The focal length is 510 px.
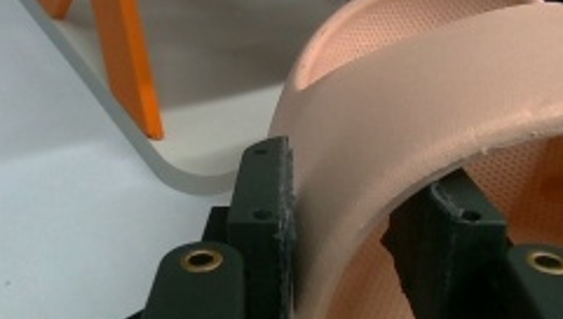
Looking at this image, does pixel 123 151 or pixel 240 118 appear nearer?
pixel 123 151

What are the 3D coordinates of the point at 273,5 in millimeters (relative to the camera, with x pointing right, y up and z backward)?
(-6, 113, -370)

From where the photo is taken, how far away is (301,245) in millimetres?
89

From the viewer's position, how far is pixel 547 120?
0.243 feet

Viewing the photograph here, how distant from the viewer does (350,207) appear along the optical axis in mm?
81

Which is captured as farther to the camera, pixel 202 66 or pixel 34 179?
pixel 202 66

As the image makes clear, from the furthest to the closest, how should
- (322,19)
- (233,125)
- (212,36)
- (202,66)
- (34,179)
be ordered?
(322,19) > (212,36) > (202,66) > (233,125) > (34,179)

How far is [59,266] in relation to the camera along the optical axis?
0.18m

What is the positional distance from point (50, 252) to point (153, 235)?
0.04 metres

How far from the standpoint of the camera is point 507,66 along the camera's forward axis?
0.08 m

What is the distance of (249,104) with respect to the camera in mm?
268

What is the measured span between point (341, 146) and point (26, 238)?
0.466 ft

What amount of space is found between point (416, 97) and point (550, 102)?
21 mm

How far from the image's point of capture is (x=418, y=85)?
88mm

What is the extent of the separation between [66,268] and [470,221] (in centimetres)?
15.1

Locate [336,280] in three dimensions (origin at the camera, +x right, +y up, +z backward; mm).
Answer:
(9, -20, -83)

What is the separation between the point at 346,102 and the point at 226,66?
201mm

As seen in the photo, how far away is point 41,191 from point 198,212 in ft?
0.20

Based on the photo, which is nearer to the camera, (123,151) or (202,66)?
(123,151)

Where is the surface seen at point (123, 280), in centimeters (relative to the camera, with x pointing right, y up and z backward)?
(-5.6, -4.2, -18.2)

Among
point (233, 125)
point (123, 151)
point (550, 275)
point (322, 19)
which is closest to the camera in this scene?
point (550, 275)

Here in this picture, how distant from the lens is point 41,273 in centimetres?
17.7

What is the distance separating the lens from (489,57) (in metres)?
0.09
